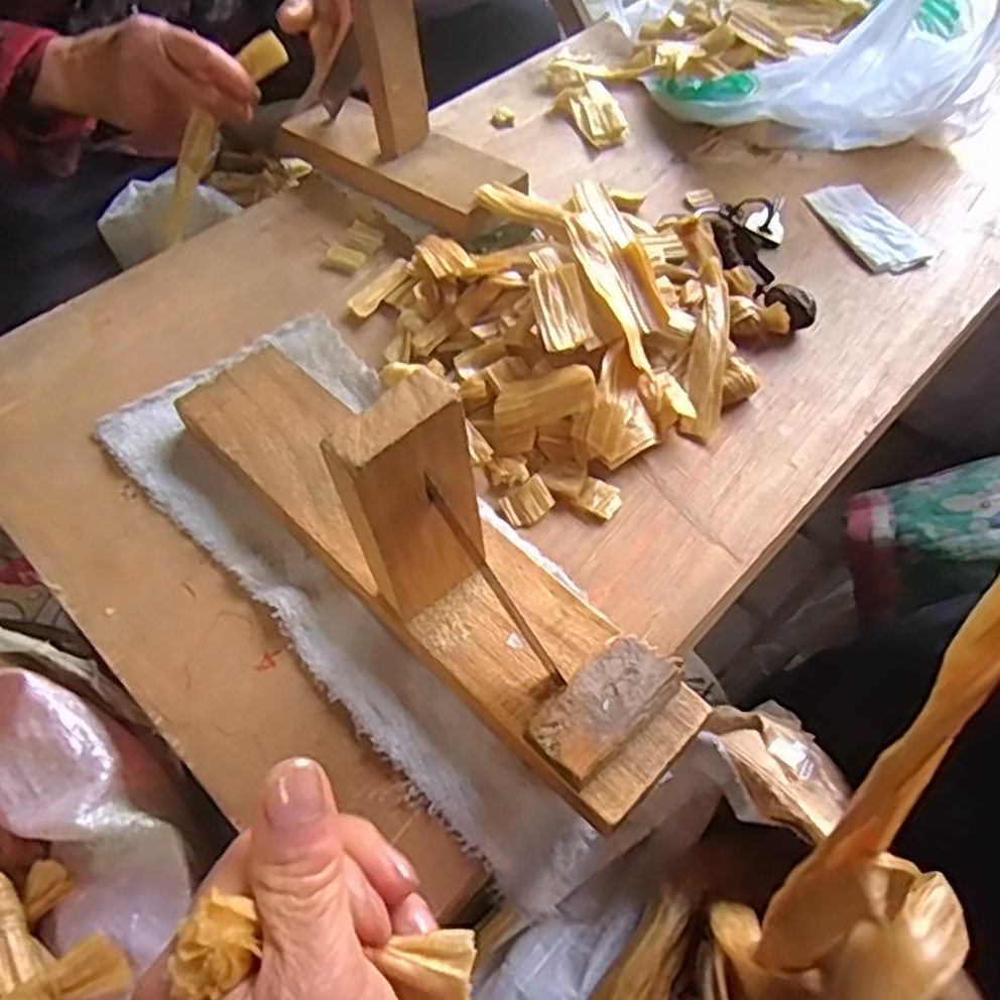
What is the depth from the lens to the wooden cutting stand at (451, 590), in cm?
29.7
